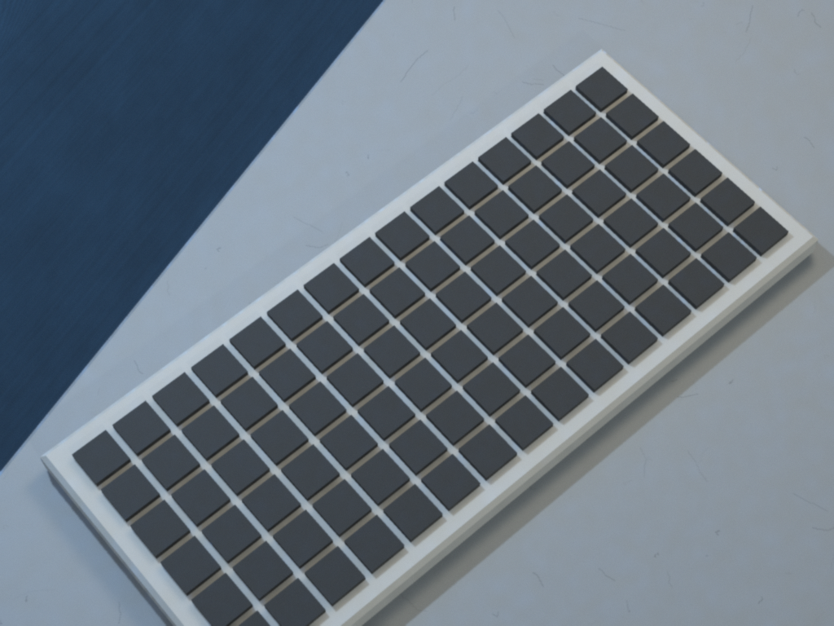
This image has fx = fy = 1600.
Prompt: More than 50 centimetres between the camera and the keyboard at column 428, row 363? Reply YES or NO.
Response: YES

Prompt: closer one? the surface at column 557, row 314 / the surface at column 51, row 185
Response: surface at column 557, row 314

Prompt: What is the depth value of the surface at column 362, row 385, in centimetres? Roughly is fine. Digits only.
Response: 63

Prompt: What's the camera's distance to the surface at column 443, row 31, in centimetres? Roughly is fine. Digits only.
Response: 73

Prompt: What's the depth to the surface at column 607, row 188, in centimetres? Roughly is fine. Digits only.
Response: 67

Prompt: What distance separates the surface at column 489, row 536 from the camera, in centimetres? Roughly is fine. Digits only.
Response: 62

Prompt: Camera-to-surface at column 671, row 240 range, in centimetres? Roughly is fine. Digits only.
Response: 66

